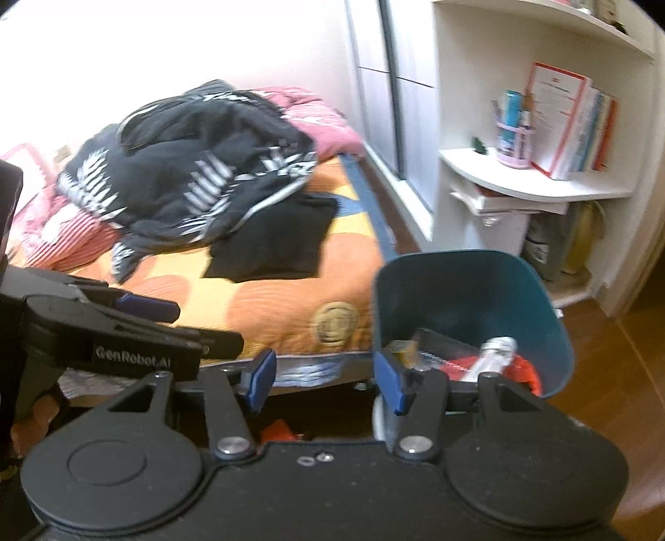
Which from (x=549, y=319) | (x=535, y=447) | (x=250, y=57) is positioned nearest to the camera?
(x=535, y=447)

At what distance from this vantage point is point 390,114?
3.539ft

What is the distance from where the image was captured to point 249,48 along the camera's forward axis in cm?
122.3

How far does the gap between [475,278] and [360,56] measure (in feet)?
4.37

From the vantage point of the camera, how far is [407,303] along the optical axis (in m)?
0.43

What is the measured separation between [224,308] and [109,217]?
427mm

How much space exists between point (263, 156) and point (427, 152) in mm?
579

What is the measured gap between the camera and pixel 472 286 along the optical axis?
411mm

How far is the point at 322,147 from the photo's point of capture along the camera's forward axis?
0.73 m

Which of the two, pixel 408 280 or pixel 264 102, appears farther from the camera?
pixel 264 102

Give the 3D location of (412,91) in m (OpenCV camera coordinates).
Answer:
(0.280, -0.632, 0.852)

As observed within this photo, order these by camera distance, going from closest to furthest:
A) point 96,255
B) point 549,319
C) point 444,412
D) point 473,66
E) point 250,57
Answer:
point 444,412
point 549,319
point 473,66
point 96,255
point 250,57

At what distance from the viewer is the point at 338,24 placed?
1.18m

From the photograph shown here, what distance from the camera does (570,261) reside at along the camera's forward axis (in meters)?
0.72

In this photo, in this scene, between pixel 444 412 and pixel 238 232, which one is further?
pixel 238 232

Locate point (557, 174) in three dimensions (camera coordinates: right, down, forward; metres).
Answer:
(0.522, -0.247, 0.526)

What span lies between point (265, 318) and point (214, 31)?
62.52 inches

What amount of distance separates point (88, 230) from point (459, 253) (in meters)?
0.79

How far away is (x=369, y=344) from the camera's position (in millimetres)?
481

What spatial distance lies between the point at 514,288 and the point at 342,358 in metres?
0.28

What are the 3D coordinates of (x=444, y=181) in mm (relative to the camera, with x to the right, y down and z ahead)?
(309, -271, 749)

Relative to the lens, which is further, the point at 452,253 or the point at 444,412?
the point at 452,253

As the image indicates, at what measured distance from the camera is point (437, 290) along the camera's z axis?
1.372 feet
